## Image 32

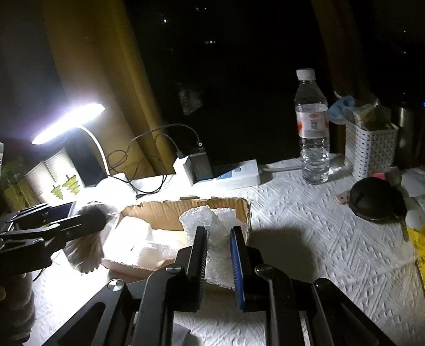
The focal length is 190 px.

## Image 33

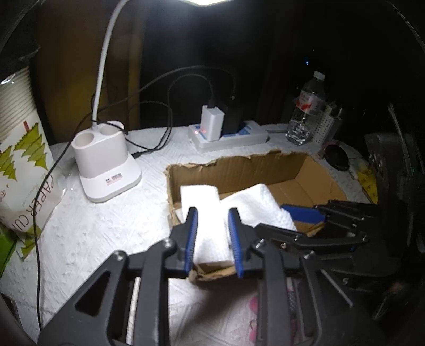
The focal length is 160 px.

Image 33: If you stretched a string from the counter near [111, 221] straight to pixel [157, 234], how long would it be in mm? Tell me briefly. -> Somewhere around 68 millimeters.
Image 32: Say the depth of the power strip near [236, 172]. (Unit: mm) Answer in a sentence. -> The depth is 428 millimeters.
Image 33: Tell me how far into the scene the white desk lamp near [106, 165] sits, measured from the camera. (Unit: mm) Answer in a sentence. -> I'd say 219 millimeters.
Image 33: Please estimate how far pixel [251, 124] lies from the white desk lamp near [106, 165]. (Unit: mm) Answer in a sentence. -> They're about 344 millimeters apart.
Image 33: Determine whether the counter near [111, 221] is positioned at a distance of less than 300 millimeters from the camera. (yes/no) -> Yes.
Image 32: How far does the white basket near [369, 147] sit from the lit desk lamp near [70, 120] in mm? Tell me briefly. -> Approximately 539 millimeters.
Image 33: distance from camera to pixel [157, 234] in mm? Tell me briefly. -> About 189 millimeters.
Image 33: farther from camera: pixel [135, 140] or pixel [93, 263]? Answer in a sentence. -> Pixel [135, 140] is deeper.
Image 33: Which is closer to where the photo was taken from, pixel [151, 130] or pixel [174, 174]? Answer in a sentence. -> The nearer one is pixel [174, 174].
